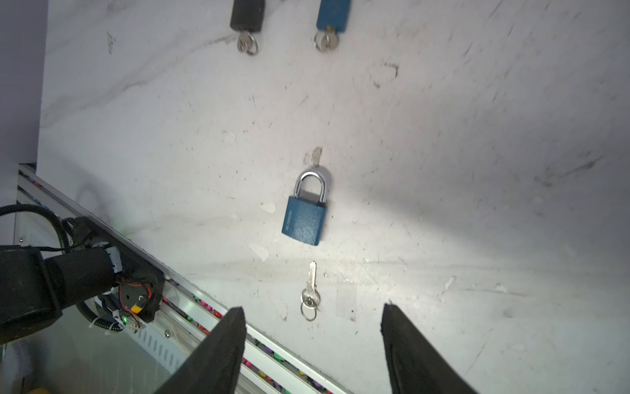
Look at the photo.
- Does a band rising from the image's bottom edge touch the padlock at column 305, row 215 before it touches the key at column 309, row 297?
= no
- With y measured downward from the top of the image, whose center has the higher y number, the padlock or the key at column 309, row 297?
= the key
